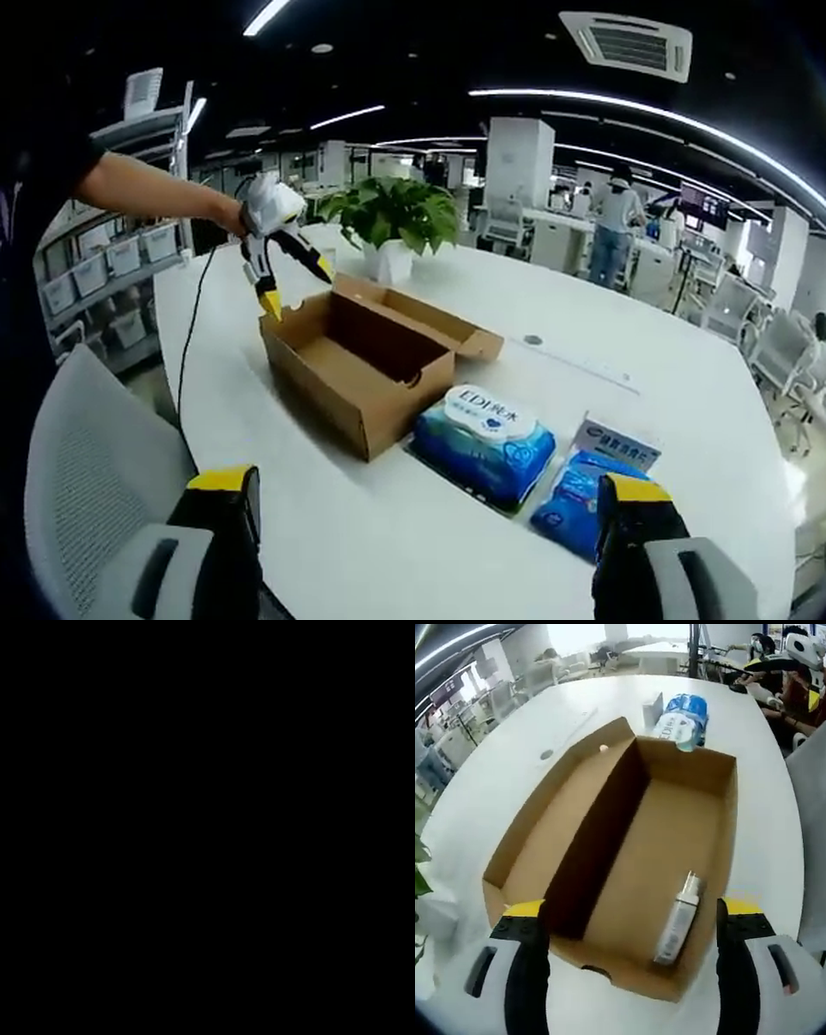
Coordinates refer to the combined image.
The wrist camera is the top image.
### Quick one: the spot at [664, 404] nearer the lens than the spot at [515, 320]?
Yep.

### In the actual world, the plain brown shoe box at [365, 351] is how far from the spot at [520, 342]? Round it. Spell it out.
Thirty centimetres.

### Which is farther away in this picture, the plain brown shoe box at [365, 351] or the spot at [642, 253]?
The spot at [642, 253].

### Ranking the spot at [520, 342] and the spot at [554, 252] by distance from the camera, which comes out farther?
The spot at [554, 252].

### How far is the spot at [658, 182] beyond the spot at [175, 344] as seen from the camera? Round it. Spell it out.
Three hundred sixty-three centimetres.

